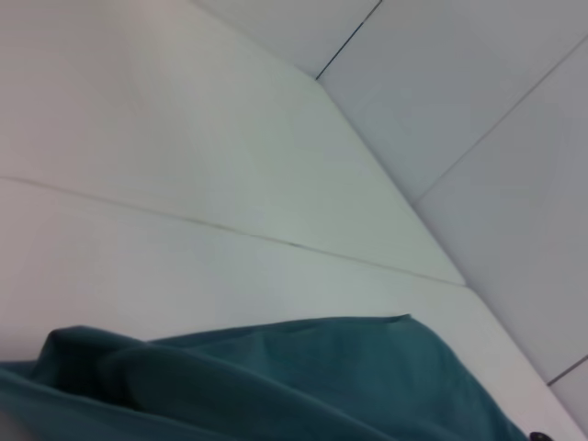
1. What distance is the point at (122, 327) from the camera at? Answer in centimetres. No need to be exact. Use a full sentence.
The depth of the point at (122, 327) is 35 centimetres.
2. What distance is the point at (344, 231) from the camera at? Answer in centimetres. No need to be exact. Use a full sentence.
The depth of the point at (344, 231) is 73 centimetres.
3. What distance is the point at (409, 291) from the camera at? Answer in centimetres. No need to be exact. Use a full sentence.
The depth of the point at (409, 291) is 74 centimetres.
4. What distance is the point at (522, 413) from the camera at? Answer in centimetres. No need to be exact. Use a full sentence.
The depth of the point at (522, 413) is 71 centimetres.
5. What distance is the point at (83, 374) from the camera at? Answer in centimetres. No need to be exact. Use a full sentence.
The depth of the point at (83, 374) is 28 centimetres.
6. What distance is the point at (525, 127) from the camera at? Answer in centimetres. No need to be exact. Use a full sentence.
The depth of the point at (525, 127) is 96 centimetres.
